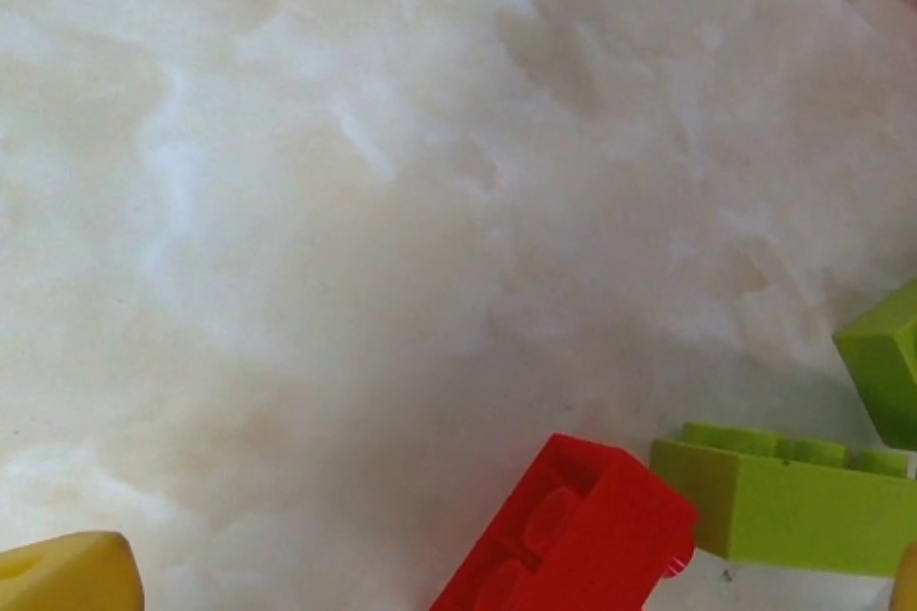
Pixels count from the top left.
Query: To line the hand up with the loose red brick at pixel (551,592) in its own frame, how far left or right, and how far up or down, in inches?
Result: It's 0.2 inches to the right and 1.0 inches down.
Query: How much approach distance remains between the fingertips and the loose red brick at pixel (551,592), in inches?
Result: 0.9 inches from the fingertips.
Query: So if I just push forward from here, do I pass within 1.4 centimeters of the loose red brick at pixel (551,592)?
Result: no
